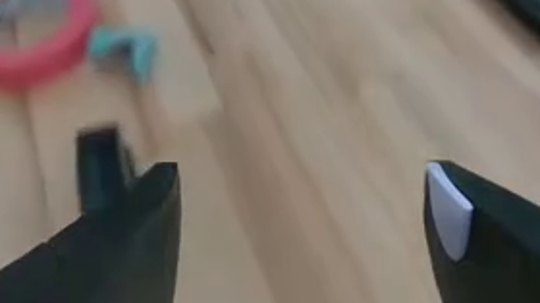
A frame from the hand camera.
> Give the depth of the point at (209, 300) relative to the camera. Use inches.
14.5 inches
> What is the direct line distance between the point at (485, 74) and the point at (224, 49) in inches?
7.9 inches
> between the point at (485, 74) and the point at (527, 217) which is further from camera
the point at (485, 74)
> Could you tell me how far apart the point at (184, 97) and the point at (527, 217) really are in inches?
15.6 inches
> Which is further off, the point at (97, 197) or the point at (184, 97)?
the point at (184, 97)
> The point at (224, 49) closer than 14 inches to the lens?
no
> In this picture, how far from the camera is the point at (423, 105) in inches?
18.0 inches
